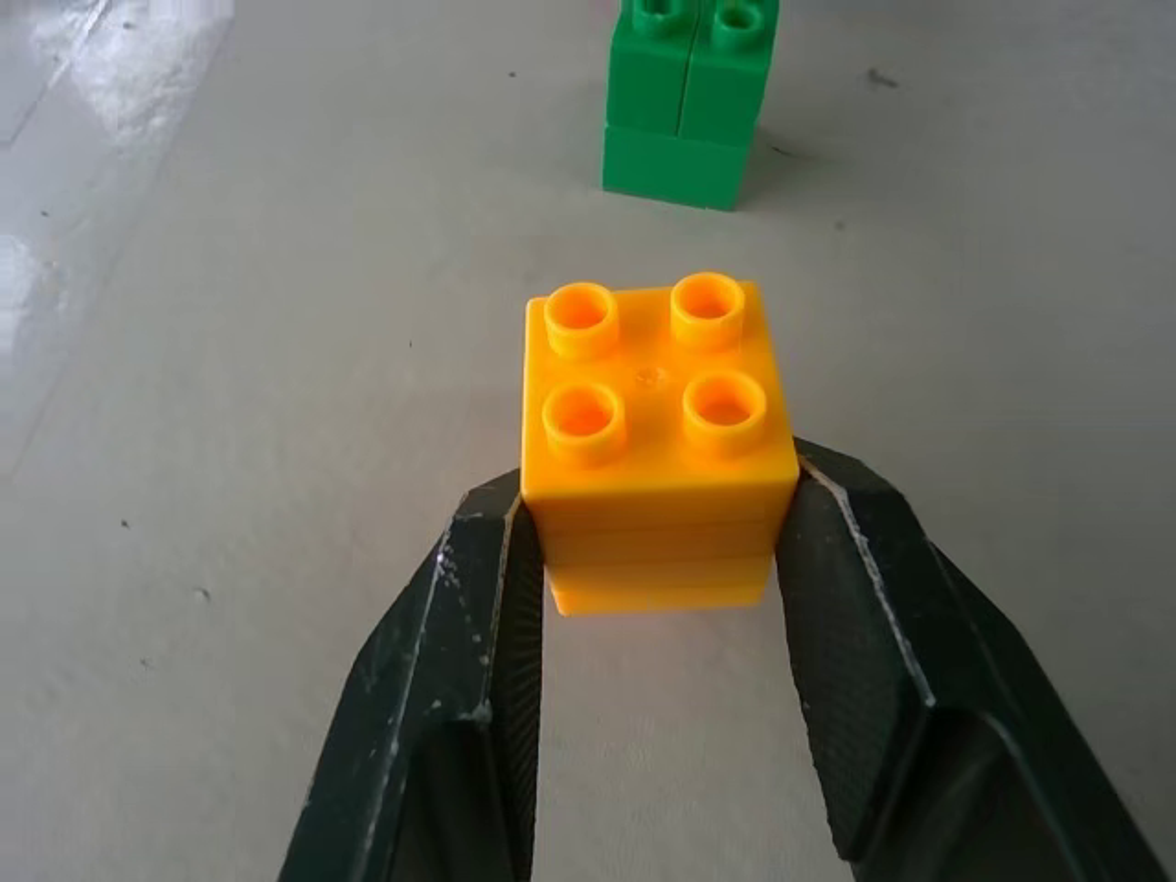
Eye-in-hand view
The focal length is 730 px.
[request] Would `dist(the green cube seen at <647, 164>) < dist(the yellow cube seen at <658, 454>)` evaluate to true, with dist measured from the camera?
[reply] no
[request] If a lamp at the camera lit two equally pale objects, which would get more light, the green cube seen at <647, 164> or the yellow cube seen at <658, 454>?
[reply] the yellow cube
